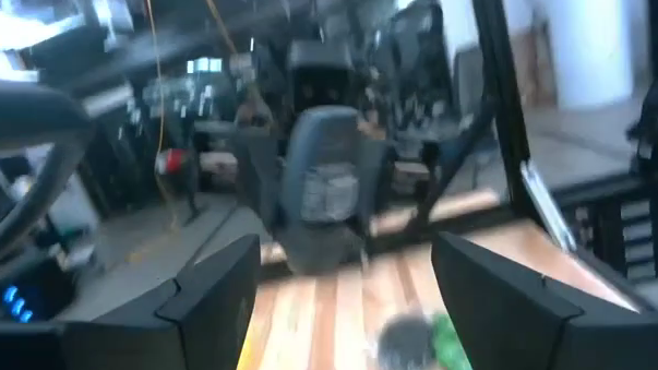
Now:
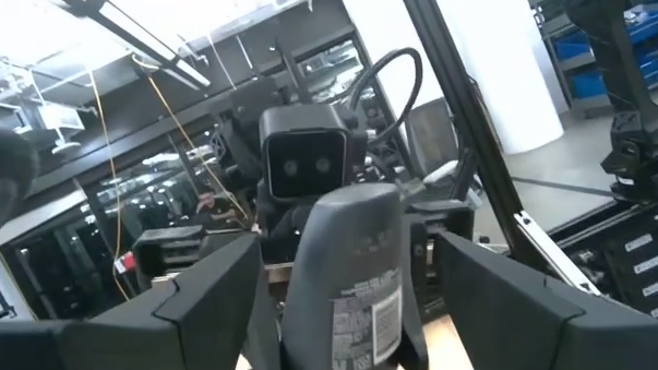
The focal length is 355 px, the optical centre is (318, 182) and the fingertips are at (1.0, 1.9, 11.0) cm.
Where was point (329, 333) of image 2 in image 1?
[301, 192]
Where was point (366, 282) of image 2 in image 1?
[325, 164]
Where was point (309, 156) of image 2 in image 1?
[323, 86]
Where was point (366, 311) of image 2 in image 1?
[323, 182]
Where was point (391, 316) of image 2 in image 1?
[345, 193]
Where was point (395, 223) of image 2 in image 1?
[352, 134]
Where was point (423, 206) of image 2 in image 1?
[402, 135]
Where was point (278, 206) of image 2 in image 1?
[293, 118]
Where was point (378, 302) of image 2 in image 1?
[332, 179]
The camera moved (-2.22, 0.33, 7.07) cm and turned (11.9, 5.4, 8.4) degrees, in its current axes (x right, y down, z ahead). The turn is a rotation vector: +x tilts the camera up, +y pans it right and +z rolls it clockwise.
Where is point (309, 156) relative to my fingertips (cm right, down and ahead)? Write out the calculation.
Match in image 1: (323, 86)
Lens distortion: small
With the camera's turn undone = (323, 86) rotated by (-11.9, -5.4, -8.4) degrees = (281, 164)
Shift in x = 281 - 309 = -28 px
Pixels from centre = 281 - 318 = -37 px
Depth = (focal length · move right - pixels from centre · move ahead) / shift = (355 · (-2.22) - (-37) · 7.07) / (-28) = (-788.1 - (-261.59)) / (-28) = -526.51 / (-28) = 18.8 cm
Right of the camera = (x - centre x) · depth / focal length = (309 - 318) · 18.8 / 355 = -0.5 cm
Down from the camera = (y - centre y) · depth / focal length = (156 - 182) · 18.8 / 355 = -1.4 cm
From the fingertips = (right, down, depth) - fingertips = (-0.5, -1.4, 18.8) - (1.0, 1.9, 11.0) = (-1.5, -3.3, 7.8) cm
Between the fingers? no
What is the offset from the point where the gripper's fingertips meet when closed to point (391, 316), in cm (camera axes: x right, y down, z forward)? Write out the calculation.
Match in image 1: (345, 193)
Lens distortion: small
With the camera's turn undone = (345, 193) rotated by (-11.9, -5.4, -8.4) degrees = (319, 266)
Shift in x = 319 - 391 = -72 px
Pixels from centre = 319 - 318 = 1 px
Depth = (focal length · move right - pixels from centre · move ahead) / shift = (355 · (-2.22) - 1 · 7.07) / (-72) = (-788.1 - 7.07) / (-72) = -795.17 / (-72) = 11.0 cm
Right of the camera = (x - centre x) · depth / focal length = (391 - 318) · 11.0 / 355 = 2.3 cm
Down from the camera = (y - centre y) · depth / focal length = (316 - 182) · 11.0 / 355 = 4.2 cm
From the fingertips = (right, down, depth) - fingertips = (2.3, 4.2, 11.0) - (1.0, 1.9, 11.0) = (1.3, 2.3, 0.0) cm
Between the fingers? no
